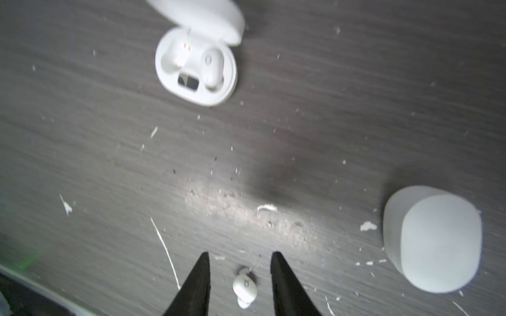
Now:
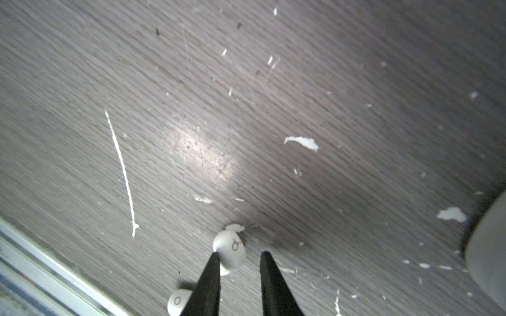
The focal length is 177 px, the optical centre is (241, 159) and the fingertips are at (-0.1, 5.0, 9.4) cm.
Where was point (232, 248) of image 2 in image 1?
[244, 285]
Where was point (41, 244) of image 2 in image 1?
out of view
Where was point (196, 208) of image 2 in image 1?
[217, 264]
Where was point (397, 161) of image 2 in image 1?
[323, 204]
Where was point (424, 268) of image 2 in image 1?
[370, 265]
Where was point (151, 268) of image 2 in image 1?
out of view
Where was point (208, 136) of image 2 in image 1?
[213, 217]
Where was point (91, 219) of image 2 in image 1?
[149, 292]
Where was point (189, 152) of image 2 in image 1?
[204, 230]
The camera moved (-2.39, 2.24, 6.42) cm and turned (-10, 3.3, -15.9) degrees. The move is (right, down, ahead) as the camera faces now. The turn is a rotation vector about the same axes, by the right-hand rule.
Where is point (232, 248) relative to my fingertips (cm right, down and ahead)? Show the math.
Same point in image 1: (244, 285)
Lens distortion: small, but non-square pixels can throw off triangulation
Depth: about 9.5 cm
Right of the camera: about -0.5 cm
Down from the camera: about 4.5 cm
Offset = (right, down, depth) - fingertips = (-0.5, 4.5, 9.5) - (-0.1, 5.0, 9.4) = (-0.4, -0.5, 0.1) cm
Between the fingers? yes
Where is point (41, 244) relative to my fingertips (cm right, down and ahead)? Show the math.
Same point in image 1: out of view, so can't triangulate
Depth: about 14.5 cm
Right of the camera: about -16.4 cm
Down from the camera: about 6.5 cm
Offset = (right, down, depth) - fingertips = (-16.4, 6.5, 14.5) - (-0.1, 5.0, 9.4) = (-16.3, 1.5, 5.1) cm
Between the fingers? no
